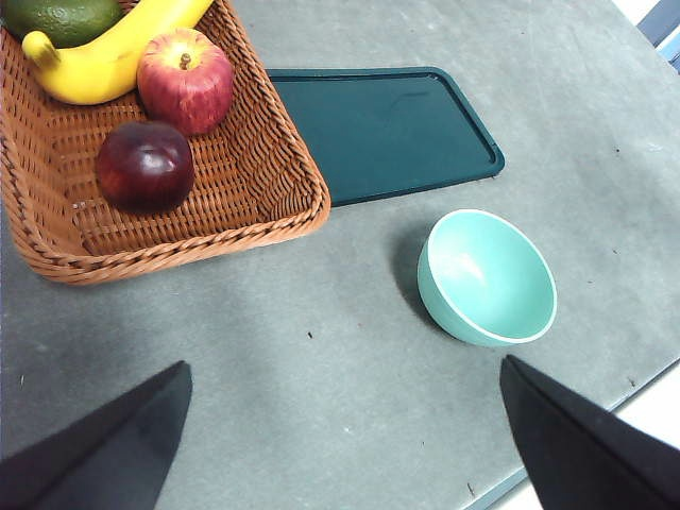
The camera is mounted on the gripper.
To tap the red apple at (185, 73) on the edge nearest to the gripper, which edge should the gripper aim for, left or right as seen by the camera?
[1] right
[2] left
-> [1] right
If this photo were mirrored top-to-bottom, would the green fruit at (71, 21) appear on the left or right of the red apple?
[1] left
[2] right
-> [1] left
